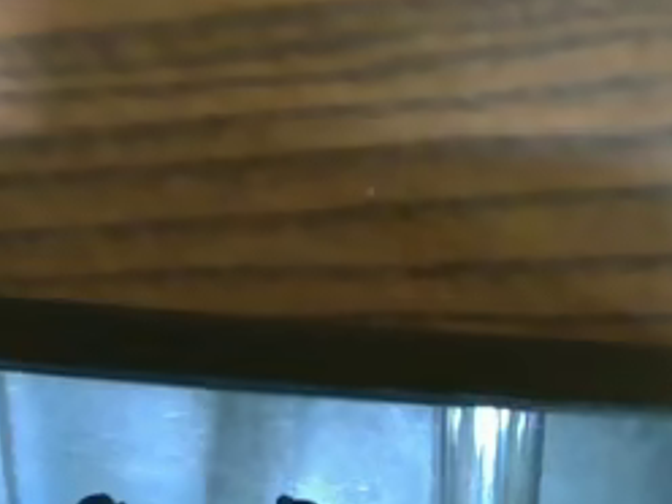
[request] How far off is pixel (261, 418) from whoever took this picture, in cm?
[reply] 15.1
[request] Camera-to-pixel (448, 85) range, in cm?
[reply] 13.9
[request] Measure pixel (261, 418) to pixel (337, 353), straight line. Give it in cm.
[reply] 2.3
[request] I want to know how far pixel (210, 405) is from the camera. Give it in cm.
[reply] 15.0
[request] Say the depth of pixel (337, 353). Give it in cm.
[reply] 13.8
